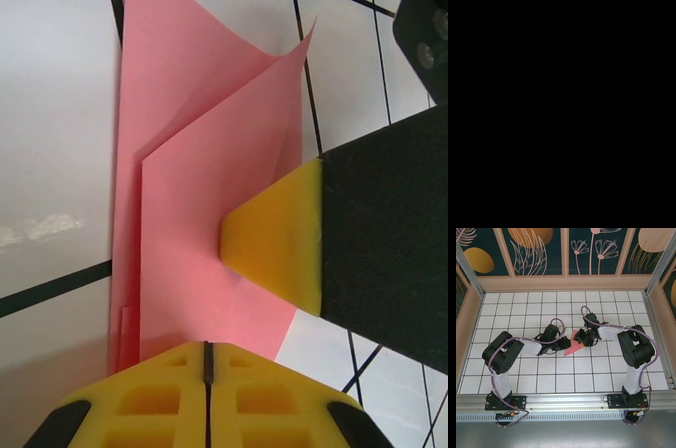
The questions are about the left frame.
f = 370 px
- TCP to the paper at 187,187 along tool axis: 1.6 in
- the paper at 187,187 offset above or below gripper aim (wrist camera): up 1.3 in
